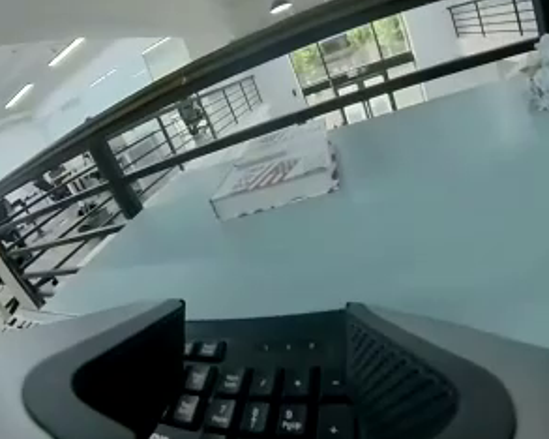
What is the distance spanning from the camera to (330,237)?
0.919 ft

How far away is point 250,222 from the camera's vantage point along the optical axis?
0.364 metres

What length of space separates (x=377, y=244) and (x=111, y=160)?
3.128 feet

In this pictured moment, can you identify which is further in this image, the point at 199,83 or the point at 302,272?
the point at 199,83

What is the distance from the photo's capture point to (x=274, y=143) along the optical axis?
50.5cm

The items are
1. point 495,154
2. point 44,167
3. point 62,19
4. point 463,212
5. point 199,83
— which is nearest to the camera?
point 463,212

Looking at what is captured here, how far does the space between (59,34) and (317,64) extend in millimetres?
5548

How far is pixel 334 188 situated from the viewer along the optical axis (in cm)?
34.9

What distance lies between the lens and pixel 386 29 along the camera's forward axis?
17.469ft

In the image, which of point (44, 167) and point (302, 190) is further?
point (44, 167)

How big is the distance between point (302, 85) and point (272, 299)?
23.098ft

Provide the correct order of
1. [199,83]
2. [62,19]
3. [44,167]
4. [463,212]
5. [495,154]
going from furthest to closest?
[62,19], [44,167], [199,83], [495,154], [463,212]

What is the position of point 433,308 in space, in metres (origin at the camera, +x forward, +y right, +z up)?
(0.174, 0.104, -0.061)

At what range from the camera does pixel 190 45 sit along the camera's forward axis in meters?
4.415

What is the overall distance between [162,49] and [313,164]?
542.8 cm

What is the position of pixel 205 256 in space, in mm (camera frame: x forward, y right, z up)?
(335, -82, -45)

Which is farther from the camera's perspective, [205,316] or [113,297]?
[113,297]

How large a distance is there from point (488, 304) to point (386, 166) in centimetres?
23.2

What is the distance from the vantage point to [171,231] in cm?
43.1

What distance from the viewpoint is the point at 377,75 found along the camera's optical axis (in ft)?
19.408

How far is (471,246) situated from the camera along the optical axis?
198 millimetres

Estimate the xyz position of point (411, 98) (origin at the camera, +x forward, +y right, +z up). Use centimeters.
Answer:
(595.8, 330.2, 277.1)

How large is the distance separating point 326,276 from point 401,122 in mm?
360
